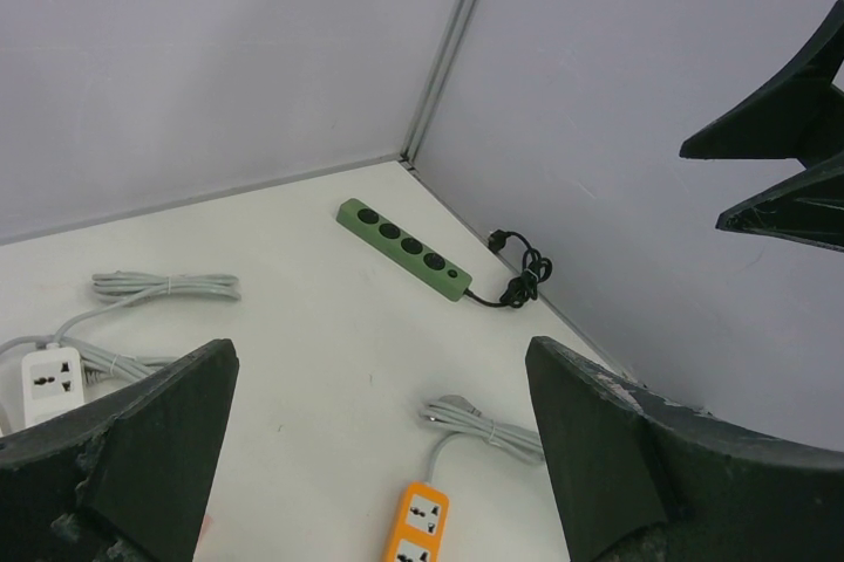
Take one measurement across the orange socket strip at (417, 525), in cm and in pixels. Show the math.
Actual size: about 5.1 cm
Edge pixels: (395, 519), (442, 533)
Size in pixels = sqrt((442 - 395)^2 + (533 - 519)^2) = 49 px
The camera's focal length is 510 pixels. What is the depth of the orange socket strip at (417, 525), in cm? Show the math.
Distance = focal length * actual size / size in pixels = 510 * 5.1 / 49 = 53.1 cm
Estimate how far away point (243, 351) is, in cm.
63.5
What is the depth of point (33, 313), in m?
0.589
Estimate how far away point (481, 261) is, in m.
0.892
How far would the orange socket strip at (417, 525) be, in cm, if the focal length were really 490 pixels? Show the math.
Distance = focal length * actual size / size in pixels = 490 * 5.1 / 49 = 51.0 cm
